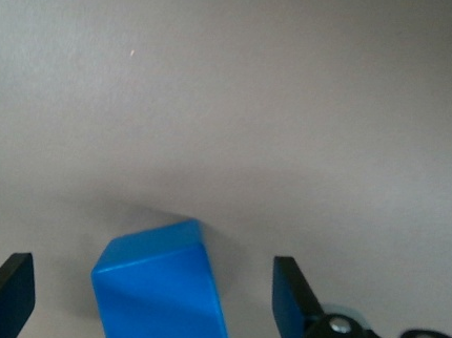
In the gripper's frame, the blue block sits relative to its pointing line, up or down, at 16 millimetres down.
